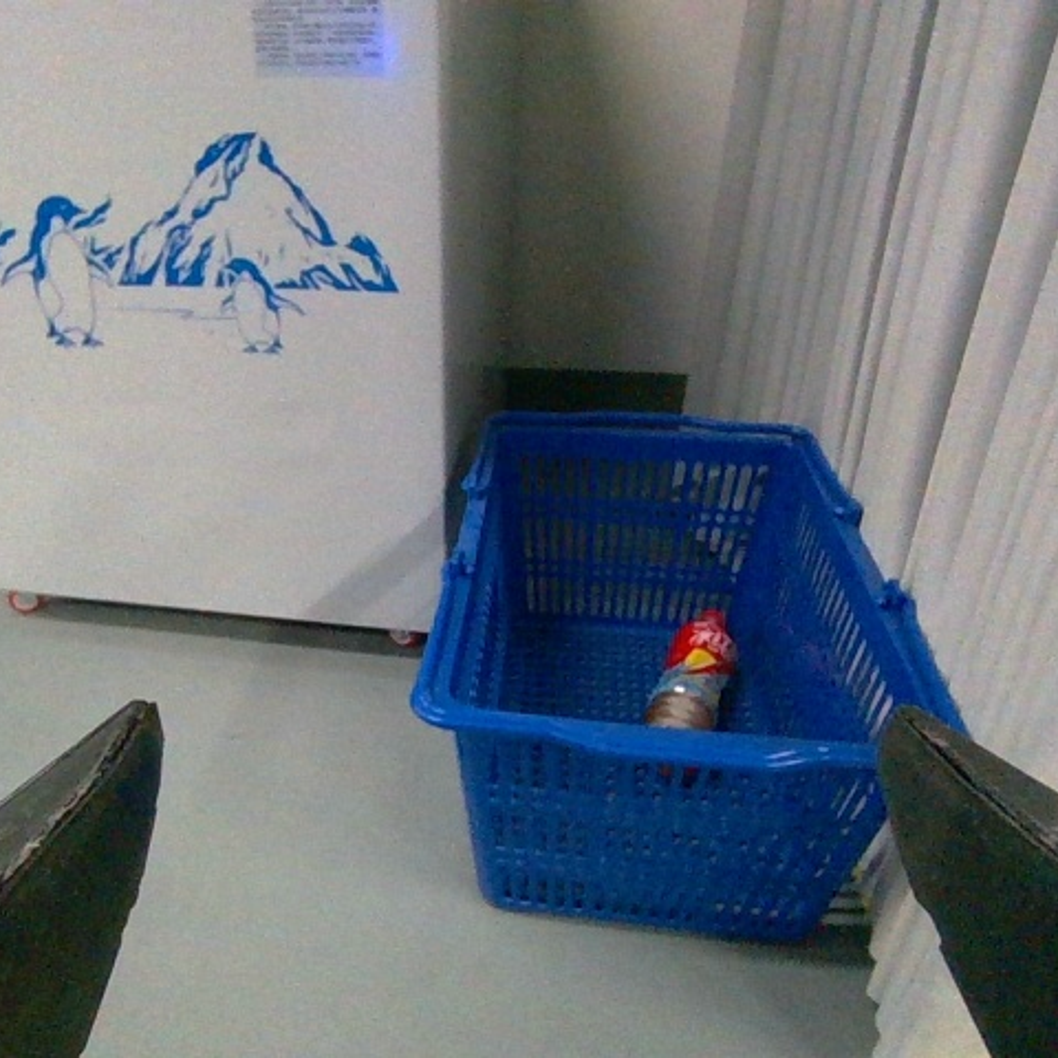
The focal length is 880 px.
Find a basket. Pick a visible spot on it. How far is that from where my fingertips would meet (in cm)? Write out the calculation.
Where the fingertips would meet: pixel (510, 736), depth ≈ 10.0 cm
Basket: pixel (552, 836), depth ≈ 62.1 cm
Ahead = object depth − fingertip depth = 62.1 − 10.0 = 52.1 cm
Right of the fingertips ≈ 7.0 cm
Down from the fingertips ≈ 18.8 cm
Straight-line distance = √(ahead² + right² + down²) = √(52.1² + 7.0² + 18.8²) = 55.8 cm
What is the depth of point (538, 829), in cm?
62.0
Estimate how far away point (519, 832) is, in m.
0.626
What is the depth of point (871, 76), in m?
0.638
